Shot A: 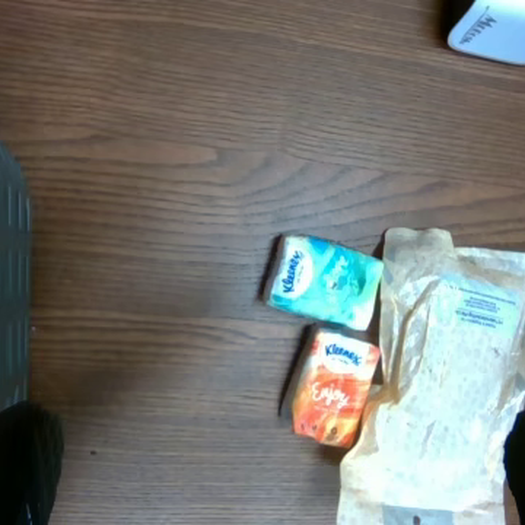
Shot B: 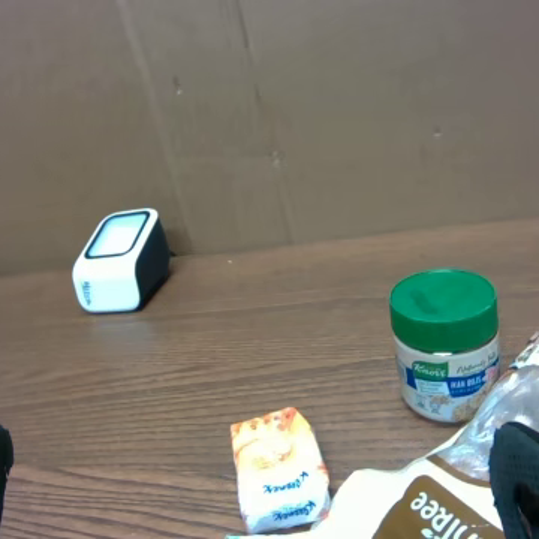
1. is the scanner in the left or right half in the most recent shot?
Left
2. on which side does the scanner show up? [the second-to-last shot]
Right
